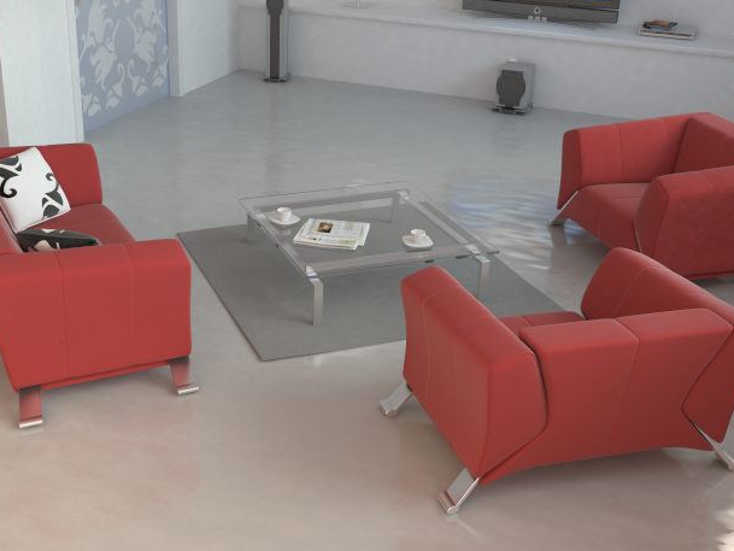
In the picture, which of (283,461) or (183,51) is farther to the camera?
(183,51)

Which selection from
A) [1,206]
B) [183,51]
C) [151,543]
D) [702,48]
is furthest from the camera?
[183,51]

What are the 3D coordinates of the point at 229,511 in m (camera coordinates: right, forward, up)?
(-0.53, 4.05, -0.90)

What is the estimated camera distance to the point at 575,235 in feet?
22.2

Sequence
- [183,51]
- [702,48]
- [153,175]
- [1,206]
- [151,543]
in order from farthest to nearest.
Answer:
[183,51]
[702,48]
[153,175]
[1,206]
[151,543]

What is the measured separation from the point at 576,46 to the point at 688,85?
96 centimetres

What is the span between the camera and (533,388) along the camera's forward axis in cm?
389

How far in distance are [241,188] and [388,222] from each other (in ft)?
5.33

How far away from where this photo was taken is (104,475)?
4211mm

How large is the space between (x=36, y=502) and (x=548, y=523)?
1.96m

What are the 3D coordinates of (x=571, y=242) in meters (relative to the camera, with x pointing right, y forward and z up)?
(1.24, 6.64, 0.20)

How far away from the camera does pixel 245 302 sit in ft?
18.6

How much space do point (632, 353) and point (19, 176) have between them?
10.8 ft

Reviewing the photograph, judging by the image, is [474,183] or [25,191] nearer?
[25,191]

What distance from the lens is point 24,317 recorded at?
14.4ft

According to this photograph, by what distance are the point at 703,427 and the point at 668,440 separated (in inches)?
5.8

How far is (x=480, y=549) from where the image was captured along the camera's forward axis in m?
3.93

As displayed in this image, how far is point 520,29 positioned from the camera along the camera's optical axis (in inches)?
363

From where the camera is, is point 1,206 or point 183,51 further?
point 183,51

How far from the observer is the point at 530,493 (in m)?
4.26

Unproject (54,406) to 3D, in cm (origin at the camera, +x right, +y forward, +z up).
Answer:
(-139, 465, -58)

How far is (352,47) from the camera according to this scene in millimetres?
9881

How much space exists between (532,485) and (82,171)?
3.05 meters
